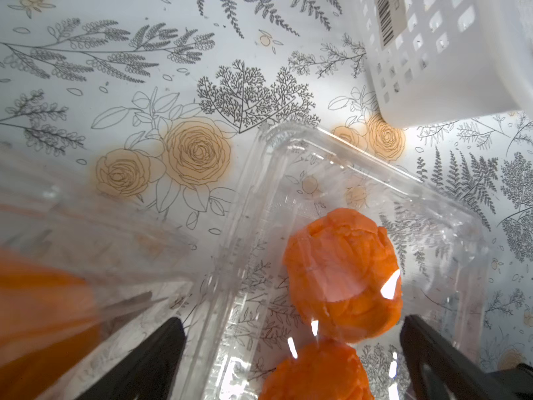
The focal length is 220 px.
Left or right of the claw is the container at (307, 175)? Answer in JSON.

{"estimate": "right"}

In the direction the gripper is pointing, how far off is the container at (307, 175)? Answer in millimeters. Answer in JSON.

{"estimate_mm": 89}

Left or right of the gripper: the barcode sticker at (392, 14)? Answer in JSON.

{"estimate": "right"}

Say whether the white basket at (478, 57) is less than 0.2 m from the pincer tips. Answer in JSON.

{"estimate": true}

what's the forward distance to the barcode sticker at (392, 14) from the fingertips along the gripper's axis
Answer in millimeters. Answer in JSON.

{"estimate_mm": 105}

